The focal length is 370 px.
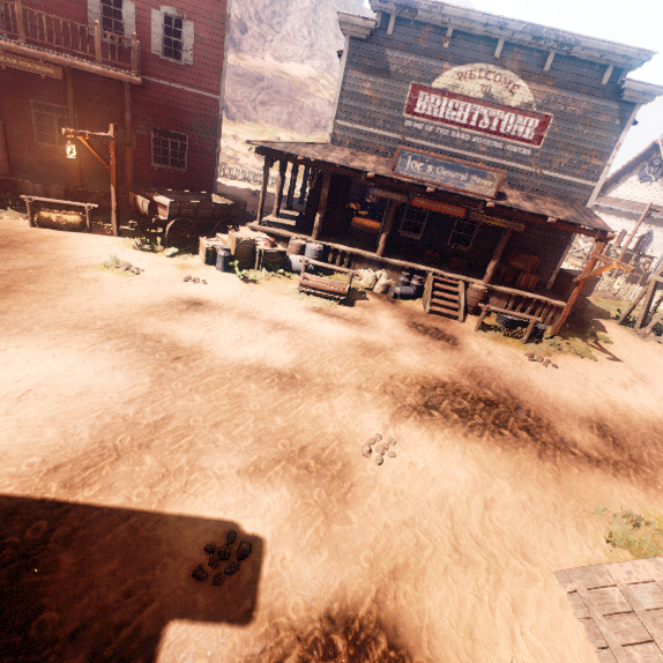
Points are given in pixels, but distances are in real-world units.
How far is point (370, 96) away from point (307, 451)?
1273cm

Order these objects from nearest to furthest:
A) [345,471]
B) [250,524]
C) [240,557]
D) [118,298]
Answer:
[240,557], [250,524], [345,471], [118,298]

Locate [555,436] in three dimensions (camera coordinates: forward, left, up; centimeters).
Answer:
(750, -454, -212)

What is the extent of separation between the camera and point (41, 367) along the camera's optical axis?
6041 millimetres

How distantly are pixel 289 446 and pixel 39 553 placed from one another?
3.02 m

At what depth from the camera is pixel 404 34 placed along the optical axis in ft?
40.0

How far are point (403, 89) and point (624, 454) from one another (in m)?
12.7

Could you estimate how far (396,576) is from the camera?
4272 millimetres

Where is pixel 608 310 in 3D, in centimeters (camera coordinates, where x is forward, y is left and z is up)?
(1864, -1406, 109)

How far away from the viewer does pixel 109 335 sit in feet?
23.9

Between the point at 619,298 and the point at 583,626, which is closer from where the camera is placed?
the point at 583,626

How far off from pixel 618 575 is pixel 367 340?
20.6ft

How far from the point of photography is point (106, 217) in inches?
540

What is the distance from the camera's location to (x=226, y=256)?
37.5 ft

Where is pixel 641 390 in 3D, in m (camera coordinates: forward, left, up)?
(10.39, -8.77, -1.68)

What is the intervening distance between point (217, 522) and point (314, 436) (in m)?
2.03

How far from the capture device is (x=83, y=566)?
3.70 m

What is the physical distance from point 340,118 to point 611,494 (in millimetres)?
13593

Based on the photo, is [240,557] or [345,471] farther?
[345,471]

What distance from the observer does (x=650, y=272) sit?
27392mm

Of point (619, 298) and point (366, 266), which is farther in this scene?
point (619, 298)

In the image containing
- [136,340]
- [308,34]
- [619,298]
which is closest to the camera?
[136,340]

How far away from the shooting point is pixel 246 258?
1209cm
